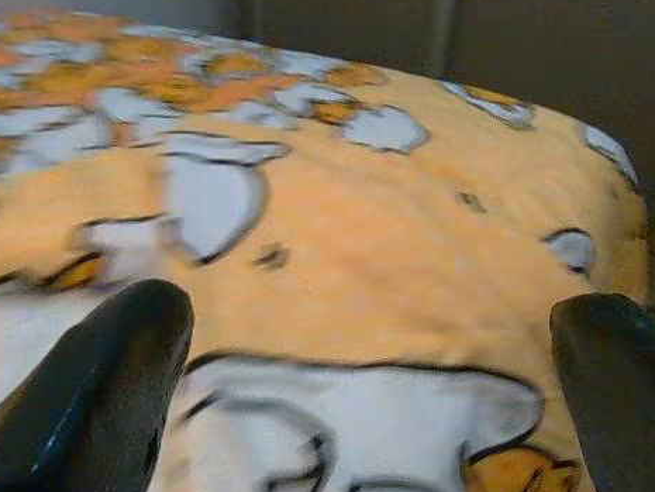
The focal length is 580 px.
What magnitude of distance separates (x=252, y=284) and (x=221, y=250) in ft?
0.115

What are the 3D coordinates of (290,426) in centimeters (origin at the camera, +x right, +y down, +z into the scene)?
(-2.0, 9.9, 31.5)

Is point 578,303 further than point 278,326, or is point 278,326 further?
point 278,326

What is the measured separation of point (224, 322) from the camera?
351mm

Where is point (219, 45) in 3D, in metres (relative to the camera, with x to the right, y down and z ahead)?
(-0.192, -0.355, 1.023)

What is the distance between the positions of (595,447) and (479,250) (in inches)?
14.84

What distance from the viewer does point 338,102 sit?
2.612 ft

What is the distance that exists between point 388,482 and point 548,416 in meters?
0.148

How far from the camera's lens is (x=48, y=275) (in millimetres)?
404

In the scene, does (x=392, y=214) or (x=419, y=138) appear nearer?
(x=392, y=214)

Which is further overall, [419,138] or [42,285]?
[419,138]

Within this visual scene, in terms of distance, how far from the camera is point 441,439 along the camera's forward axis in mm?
352

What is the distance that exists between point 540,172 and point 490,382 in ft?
1.258

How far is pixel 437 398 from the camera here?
1.197 ft

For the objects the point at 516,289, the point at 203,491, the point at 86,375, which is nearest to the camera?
the point at 86,375

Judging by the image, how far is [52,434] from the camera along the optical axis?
0.060 m

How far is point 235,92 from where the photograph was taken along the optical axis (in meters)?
0.808

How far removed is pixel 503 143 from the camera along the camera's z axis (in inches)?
29.46

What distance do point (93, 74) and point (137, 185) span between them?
492 mm

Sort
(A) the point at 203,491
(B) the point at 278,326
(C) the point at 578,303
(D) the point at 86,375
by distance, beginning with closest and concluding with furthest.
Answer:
(D) the point at 86,375 < (C) the point at 578,303 < (A) the point at 203,491 < (B) the point at 278,326

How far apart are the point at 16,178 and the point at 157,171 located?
0.121 metres

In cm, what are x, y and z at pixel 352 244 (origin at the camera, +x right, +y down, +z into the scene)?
(1.8, -0.1, 41.0)

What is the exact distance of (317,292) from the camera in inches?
15.07
